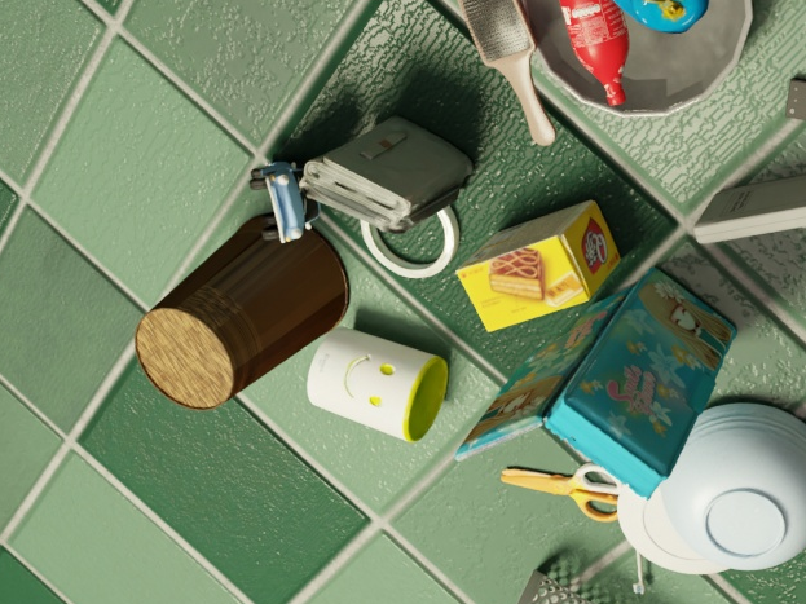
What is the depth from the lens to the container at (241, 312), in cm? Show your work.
Edges: (160, 392), (325, 239)
Actual size across the line of sight ≈ 20.5 cm
Size in the image = sqrt((325 - 160)^2 + (392 - 239)^2) = 225 px
Focal length ≈ 1190 px
Distance from the camera = focal length * actual size / size in the image = 1190 * 20.5 / 225 = 108.4 cm
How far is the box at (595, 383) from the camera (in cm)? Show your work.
Edges: (456, 457), (734, 328)
Actual size across the line of sight ≈ 23.6 cm
Size in the image = sqrt((734 - 456)^2 + (457 - 328)^2) = 306 px
Distance from the camera = focal length * actual size / size in the image = 1190 * 23.6 / 306 = 91.8 cm
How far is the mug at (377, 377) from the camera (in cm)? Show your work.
Edges: (310, 362), (441, 405)
Actual size across the line of sight ≈ 12.8 cm
Size in the image = sqrt((441 - 310)^2 + (405 - 362)^2) = 138 px
Distance from the camera = focal length * actual size / size in the image = 1190 * 12.8 / 138 = 110.4 cm
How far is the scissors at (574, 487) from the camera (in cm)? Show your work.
Edges: (502, 470), (617, 517)
Actual size across the line of sight ≈ 11.7 cm
Size in the image = sqrt((617 - 502)^2 + (517 - 470)^2) = 124 px
Distance from the camera = focal length * actual size / size in the image = 1190 * 11.7 / 124 = 112.3 cm
